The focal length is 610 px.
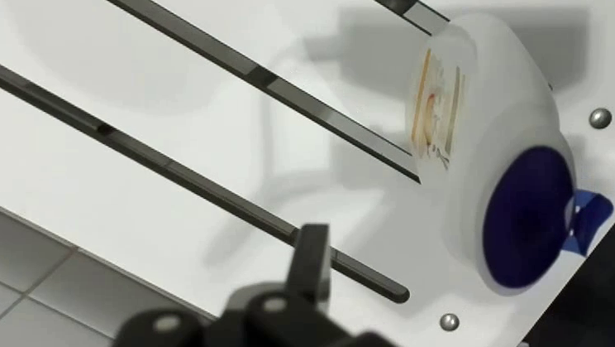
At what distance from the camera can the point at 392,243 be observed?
43.3 cm

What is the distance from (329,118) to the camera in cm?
41.6

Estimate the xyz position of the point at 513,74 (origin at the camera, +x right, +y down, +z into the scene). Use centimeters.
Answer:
(7.8, -3.8, 22.4)

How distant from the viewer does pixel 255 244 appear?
1.462 feet

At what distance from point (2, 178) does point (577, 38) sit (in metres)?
0.40

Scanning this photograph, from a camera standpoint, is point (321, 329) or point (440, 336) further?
point (440, 336)

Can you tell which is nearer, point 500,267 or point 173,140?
point 500,267

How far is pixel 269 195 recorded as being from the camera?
43.2 cm

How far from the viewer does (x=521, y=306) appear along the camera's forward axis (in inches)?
17.31

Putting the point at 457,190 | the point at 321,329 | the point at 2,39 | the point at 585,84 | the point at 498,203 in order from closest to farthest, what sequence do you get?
the point at 321,329 → the point at 498,203 → the point at 457,190 → the point at 585,84 → the point at 2,39

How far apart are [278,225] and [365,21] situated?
15.7 centimetres

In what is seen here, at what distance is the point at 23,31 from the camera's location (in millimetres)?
416

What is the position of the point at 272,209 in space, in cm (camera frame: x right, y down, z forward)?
(-2.4, 2.5, 43.5)

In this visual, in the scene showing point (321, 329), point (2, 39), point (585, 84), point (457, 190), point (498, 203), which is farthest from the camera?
point (2, 39)

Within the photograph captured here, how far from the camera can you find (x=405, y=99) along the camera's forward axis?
1.307ft

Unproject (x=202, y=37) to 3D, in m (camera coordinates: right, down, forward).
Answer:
(-0.067, -0.088, 0.408)

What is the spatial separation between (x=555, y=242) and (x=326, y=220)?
255mm

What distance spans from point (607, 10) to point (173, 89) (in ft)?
0.93

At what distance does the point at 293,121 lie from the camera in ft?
1.35

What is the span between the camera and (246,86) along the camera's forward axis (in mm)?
408

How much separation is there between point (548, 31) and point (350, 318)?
249mm

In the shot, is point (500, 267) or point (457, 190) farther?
point (457, 190)

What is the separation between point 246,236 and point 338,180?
0.260 feet
